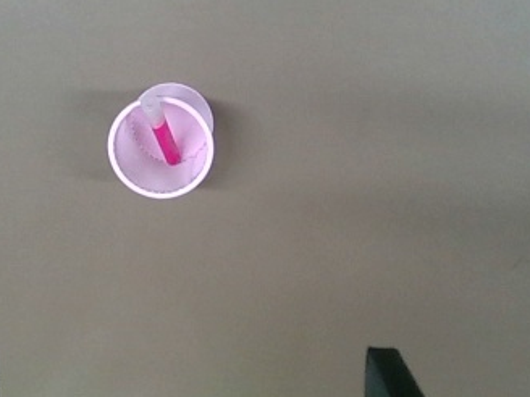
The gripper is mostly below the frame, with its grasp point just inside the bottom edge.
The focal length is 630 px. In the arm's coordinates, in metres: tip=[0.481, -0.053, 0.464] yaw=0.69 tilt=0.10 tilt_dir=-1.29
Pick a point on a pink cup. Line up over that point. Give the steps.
Pink cup: pixel (143, 170)
Spot straight below the gripper: (229, 126)
Error right in the image ~ -0.081 m
Error up in the image ~ -0.032 m
Image right, in the arm's axes = (cos(yaw), sin(yaw)) = (cos(0.69), sin(0.69)) = (0.771, 0.637)
Image up, in the arm's axes = (-sin(yaw), cos(yaw)) = (-0.637, 0.771)
Move = error right * image right + error up * image up = -0.081 * (0.771, 0.637) + (-0.032) * (-0.637, 0.771) = (-0.042, -0.076) m
Goal = tip + move = (0.481, -0.053) + (-0.042, -0.076) = (0.439, -0.129) m
Length of the move = sqrt((-0.042)**2 + (-0.076)**2) = 0.087 m
Lined up to begin with (within 0.02 m)? 0.087 >= 0.02, so no
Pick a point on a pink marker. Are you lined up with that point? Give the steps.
Pink marker: pixel (149, 102)
Spot straight below the gripper: (229, 126)
Error right in the image ~ -0.067 m
Error up in the image ~ 0.036 m
Image right, in the arm's axes = (cos(yaw), sin(yaw)) = (cos(0.69), sin(0.69)) = (0.771, 0.637)
Image up, in the arm's axes = (-sin(yaw), cos(yaw)) = (-0.637, 0.771)
Move = error right * image right + error up * image up = -0.067 * (0.771, 0.637) + 0.036 * (-0.637, 0.771) = (-0.075, -0.015) m
Goal = tip + move = (0.481, -0.053) + (-0.075, -0.015) = (0.406, -0.068) m
Length of the move = sqrt((-0.075)**2 + (-0.015)**2) = 0.076 m
Lined up (within 0.02 m)? 0.076 >= 0.02, so no
